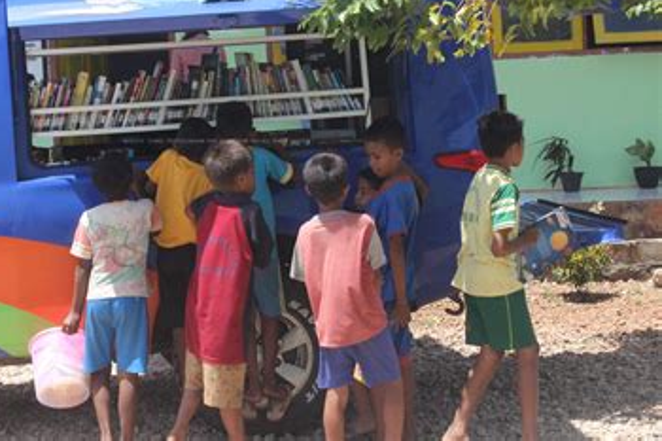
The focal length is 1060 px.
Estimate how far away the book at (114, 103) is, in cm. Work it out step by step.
Endpoints: (121, 82), (107, 128)
True size ≈ 23.3 cm
Size in pixels = sqrt((121 - 107)^2 + (128 - 82)^2) = 48 px
Distance = focal length * true size / size in pixels = 1060 * 23.3 / 48 = 514.5 cm
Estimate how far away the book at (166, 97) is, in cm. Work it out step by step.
Endpoints: (174, 70), (158, 125)
True size ≈ 27.6 cm
Size in pixels = sqrt((174 - 158)^2 + (125 - 70)^2) = 57 px
Distance = focal length * true size / size in pixels = 1060 * 27.6 / 57 = 513.3 cm
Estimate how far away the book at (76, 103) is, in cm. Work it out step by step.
Endpoints: (83, 70), (75, 129)
True size ≈ 28.0 cm
Size in pixels = sqrt((83 - 75)^2 + (129 - 70)^2) = 60 px
Distance = focal length * true size / size in pixels = 1060 * 28.0 / 60 = 494.7 cm
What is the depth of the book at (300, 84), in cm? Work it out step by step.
Endpoints: (294, 59), (312, 114)
True size ≈ 28.0 cm
Size in pixels = sqrt((312 - 294)^2 + (114 - 59)^2) = 58 px
Distance = focal length * true size / size in pixels = 1060 * 28.0 / 58 = 511.7 cm
